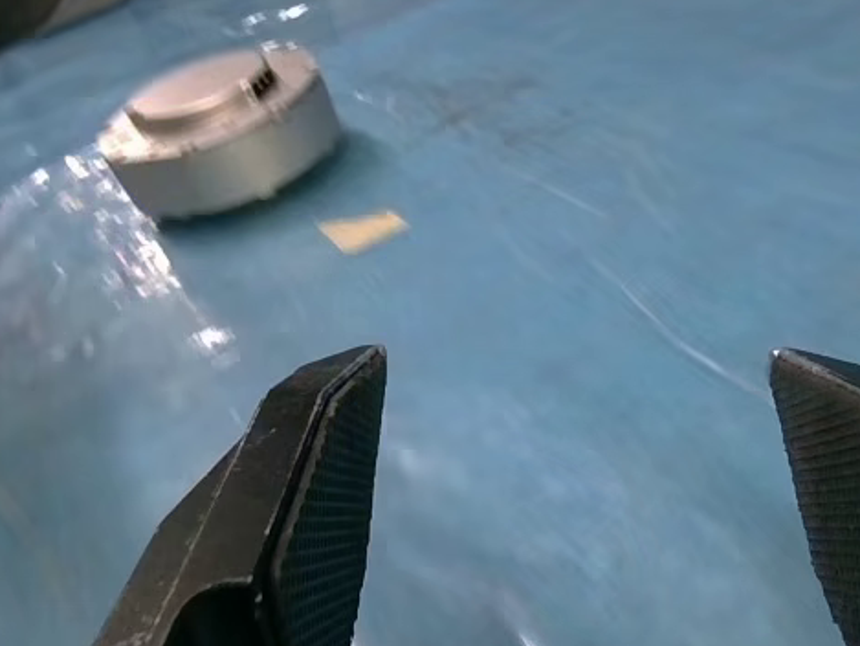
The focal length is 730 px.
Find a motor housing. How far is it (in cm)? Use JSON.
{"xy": [220, 138], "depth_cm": 28.1}
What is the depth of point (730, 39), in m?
0.344
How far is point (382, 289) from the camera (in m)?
0.244
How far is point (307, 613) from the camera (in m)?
0.067
